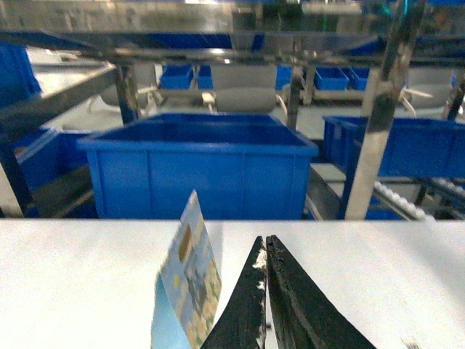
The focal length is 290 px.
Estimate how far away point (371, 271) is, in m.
0.445
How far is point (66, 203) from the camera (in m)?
0.724
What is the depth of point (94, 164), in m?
0.572
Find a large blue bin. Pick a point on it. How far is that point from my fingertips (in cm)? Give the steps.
Where the fingertips would meet: at (266, 247), depth ≈ 10.0 cm
Large blue bin: at (245, 170), depth ≈ 57.9 cm
Ahead = object depth - fingertip depth = 57.9 - 10.0 = 47.9 cm
Right of the fingertips ≈ 0.1 cm
Down from the fingertips ≈ -4.5 cm
Total distance = √(ahead² + right² + down²) = √(47.9² + 0.1² + (-4.5)²) = 48.1 cm
